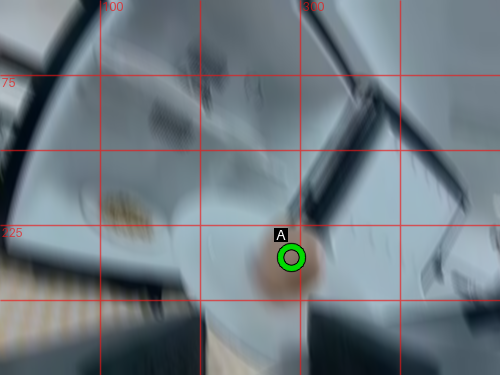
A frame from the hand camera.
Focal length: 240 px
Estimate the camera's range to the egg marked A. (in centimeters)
Along the camera's viewing axis, the egg marked A is 11.8 cm out.
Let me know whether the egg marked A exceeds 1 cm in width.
Yes.
